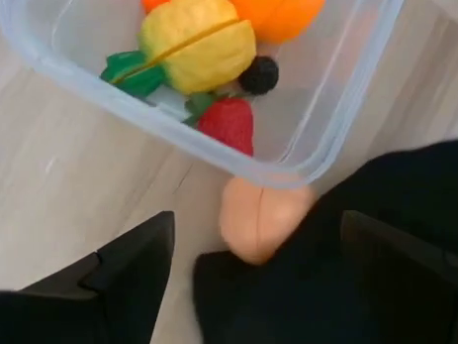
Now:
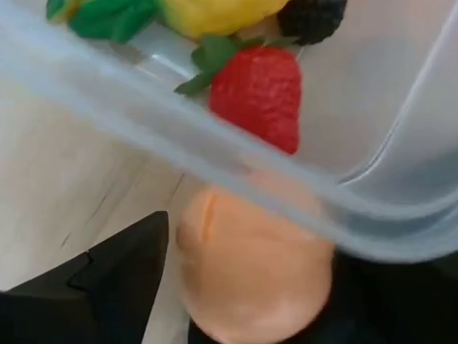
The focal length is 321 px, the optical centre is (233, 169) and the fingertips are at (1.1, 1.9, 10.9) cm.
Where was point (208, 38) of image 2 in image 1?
[195, 94]
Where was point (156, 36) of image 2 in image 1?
[165, 93]
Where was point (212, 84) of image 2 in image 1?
[199, 121]
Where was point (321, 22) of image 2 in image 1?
[263, 82]
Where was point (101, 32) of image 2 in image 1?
[137, 91]
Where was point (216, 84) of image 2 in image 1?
[202, 121]
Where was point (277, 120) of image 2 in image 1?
[240, 138]
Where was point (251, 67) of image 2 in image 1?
[222, 111]
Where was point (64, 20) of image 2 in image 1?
[116, 84]
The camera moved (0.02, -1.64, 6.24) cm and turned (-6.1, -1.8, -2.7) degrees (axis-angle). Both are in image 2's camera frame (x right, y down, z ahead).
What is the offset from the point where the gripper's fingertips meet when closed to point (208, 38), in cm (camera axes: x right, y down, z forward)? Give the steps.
Same point in image 1: (195, 94)
Lens distortion: small
Without the rotation = (195, 94) rotated by (6.1, 1.8, 2.7) degrees = (209, 56)
Parallax in y = 56 − 38 = 18 px
Pixels from centre = 56 − 169 = -113 px
Depth = (focal length × move down − pixels from centre × move ahead) ÷ parallax = (321 × (-1.64) − (-113) × 6.24) ÷ 18 = (-526.44 − (-705.12)) ÷ 18 = 178.68 ÷ 18 = 9.9 cm
Right of the camera = (x − centre x) × depth ÷ focal length = (208 − 233) × 9.9 ÷ 321 = -0.8 cm
Down from the camera = (y − centre y) × depth ÷ focal length = (38 − 169) × 9.9 ÷ 321 = -4.0 cm
Offset = (right, down, depth) − fingertips = (-0.8, -4.0, 9.9) − (1.1, 1.9, 10.9) = (-1.9, -5.9, -1.0) cm
Between the fingers? no
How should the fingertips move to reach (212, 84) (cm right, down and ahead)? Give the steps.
Same point in image 1: (199, 121)
Lens distortion: small
Without the rotation = (199, 121) rotated by (6.1, 1.8, 2.7) degrees = (212, 84)
Parallax in x = 212 − 212 = 0 px, too small to triangulate
Depth ≈ 11.1 cm
Right of the camera = (x − centre x) × depth ÷ focal length = (212 − 233) × 11.1 ÷ 321 = -0.7 cm
Down from the camera = (y − centre y) × depth ÷ focal length = (84 − 169) × 11.1 ÷ 321 = -2.9 cm
Offset = (right, down, depth) − fingertips = (-0.7, -2.9, 11.1) − (1.1, 1.9, 10.9) = (-1.8, -4.8, 0.2) cm
Between the fingers? no
